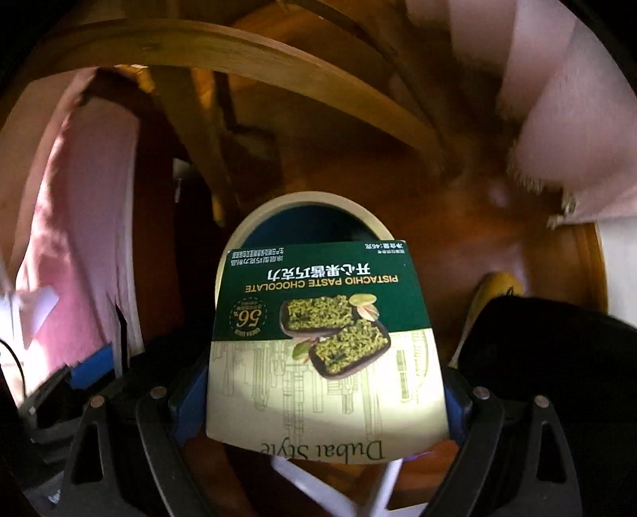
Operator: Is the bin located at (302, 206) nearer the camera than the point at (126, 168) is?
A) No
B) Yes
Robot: B
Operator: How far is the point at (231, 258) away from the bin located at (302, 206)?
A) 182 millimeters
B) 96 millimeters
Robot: A
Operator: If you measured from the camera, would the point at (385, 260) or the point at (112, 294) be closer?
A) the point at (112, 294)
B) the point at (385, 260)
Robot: B
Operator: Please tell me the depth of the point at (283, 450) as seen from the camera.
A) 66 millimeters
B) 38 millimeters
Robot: A
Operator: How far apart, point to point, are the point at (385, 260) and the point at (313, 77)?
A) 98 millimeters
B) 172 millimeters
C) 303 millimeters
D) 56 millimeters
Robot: B
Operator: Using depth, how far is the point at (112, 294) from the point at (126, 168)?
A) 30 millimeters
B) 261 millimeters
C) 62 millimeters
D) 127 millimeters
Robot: B
